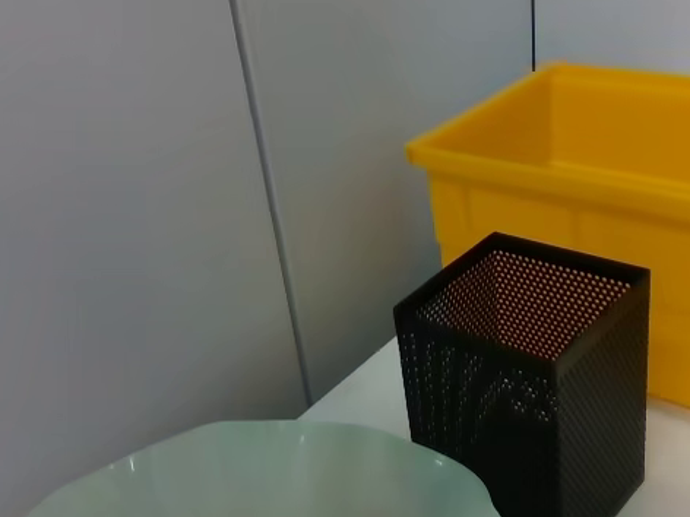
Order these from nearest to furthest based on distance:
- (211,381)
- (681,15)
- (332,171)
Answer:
(211,381)
(332,171)
(681,15)

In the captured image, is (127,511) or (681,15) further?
(681,15)

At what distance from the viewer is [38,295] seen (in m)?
0.36

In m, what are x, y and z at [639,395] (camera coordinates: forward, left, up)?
(0.362, -0.118, -0.055)

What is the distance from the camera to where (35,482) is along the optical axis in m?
0.37

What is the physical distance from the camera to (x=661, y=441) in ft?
1.35

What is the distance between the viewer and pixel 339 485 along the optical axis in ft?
1.18

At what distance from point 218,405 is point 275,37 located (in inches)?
7.56

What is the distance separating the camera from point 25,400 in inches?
14.25

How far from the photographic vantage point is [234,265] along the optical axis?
45.5 centimetres

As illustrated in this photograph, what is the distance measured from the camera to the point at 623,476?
0.37m

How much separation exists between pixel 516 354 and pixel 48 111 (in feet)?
0.66

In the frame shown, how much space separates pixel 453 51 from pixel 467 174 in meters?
0.23

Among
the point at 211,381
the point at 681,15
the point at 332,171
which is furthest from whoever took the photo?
the point at 681,15

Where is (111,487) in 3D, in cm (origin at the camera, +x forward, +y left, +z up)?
(35.8, 9.5, -9.3)

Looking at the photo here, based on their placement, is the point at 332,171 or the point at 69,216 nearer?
the point at 69,216

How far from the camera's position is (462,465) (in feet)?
1.17

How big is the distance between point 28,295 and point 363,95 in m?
0.25

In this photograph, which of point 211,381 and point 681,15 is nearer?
point 211,381

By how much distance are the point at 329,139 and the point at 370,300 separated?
11.6 centimetres

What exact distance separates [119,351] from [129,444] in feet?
0.16

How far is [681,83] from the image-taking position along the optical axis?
488mm

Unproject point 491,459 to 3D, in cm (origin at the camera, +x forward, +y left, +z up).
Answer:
(34.3, -5.6, -7.8)
